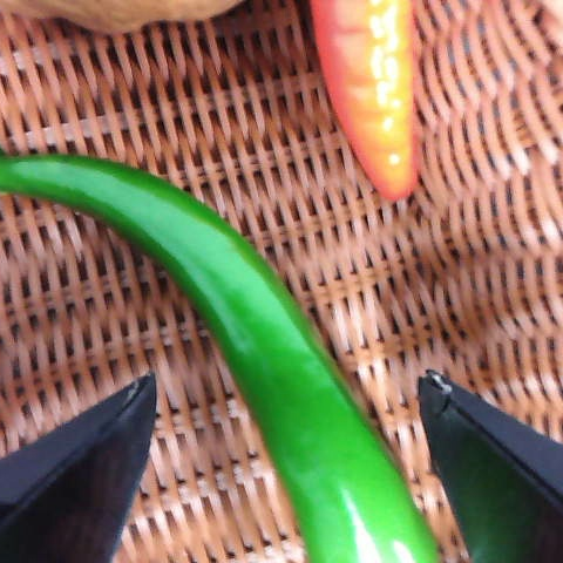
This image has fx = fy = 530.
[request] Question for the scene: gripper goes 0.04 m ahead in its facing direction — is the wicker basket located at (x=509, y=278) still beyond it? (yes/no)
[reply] No
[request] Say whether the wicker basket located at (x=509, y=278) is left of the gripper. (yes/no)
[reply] No
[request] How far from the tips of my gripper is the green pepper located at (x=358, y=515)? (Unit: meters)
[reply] 0.034 m
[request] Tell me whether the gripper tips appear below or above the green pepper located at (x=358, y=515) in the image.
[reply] Above
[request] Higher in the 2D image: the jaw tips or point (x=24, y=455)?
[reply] The jaw tips
